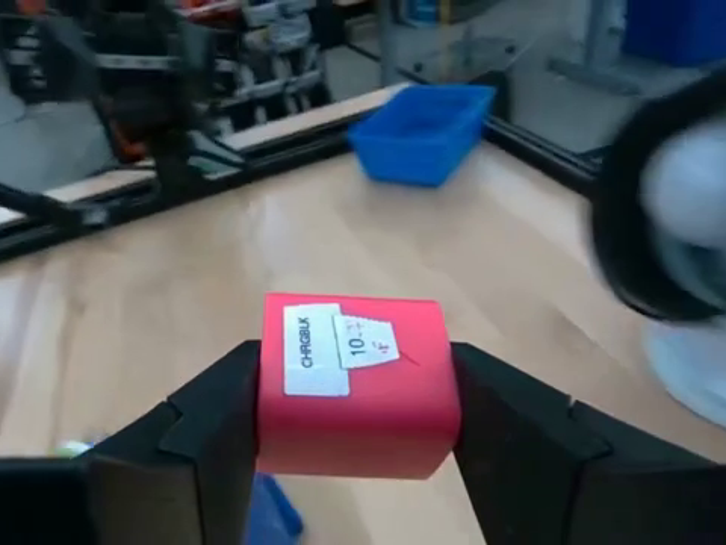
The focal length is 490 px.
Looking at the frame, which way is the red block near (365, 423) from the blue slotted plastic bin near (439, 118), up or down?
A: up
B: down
B

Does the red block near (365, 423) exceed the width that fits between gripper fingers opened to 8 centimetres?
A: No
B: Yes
A

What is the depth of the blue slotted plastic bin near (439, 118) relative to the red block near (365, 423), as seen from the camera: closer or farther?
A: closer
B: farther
B

